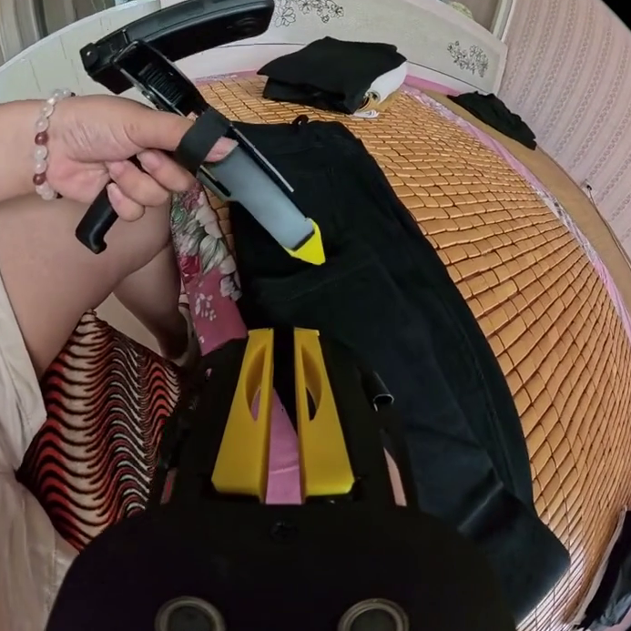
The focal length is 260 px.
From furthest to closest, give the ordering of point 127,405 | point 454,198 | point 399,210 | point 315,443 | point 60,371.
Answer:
point 454,198
point 399,210
point 127,405
point 60,371
point 315,443

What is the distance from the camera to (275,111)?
492mm

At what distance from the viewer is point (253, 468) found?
0.058 metres

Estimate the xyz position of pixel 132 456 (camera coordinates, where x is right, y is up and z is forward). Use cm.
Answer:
(-20.2, -15.7, 21.1)

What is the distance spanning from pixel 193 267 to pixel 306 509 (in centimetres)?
31.5

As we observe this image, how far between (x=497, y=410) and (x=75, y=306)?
487 mm

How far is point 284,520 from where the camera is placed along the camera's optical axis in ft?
0.141

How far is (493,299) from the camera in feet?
1.012

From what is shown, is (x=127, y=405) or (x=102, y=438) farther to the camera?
(x=127, y=405)

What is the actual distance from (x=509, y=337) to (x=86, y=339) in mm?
524

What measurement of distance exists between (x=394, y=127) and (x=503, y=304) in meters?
0.510

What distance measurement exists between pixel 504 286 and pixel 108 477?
21.86 inches

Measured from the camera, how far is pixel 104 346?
0.242m

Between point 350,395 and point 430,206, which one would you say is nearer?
point 350,395

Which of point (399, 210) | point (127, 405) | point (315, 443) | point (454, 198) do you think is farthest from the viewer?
point (454, 198)

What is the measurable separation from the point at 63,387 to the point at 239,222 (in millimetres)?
273

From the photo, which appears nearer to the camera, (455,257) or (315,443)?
(315,443)

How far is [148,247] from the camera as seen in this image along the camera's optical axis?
338 mm

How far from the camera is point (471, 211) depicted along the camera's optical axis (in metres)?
0.403

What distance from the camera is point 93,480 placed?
15.3cm

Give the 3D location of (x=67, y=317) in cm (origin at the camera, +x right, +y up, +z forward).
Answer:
(-27.4, 0.3, 20.0)

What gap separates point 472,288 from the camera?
30.8cm

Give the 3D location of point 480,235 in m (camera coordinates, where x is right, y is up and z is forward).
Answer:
(0.277, 0.135, 0.372)
